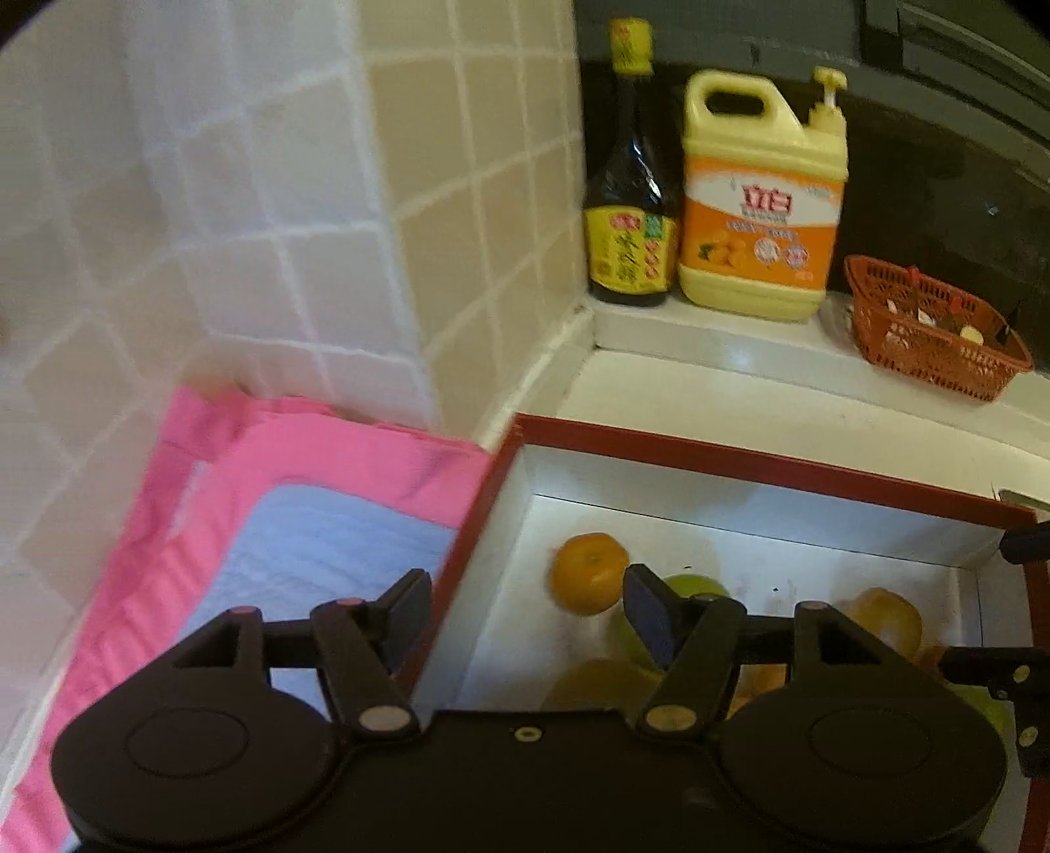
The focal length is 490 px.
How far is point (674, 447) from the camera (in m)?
0.225
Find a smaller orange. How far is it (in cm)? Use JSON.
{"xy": [588, 567], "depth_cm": 22.7}
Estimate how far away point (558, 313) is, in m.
0.409
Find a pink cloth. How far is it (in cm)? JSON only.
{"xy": [256, 445], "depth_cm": 28.4}
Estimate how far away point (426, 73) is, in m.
0.175
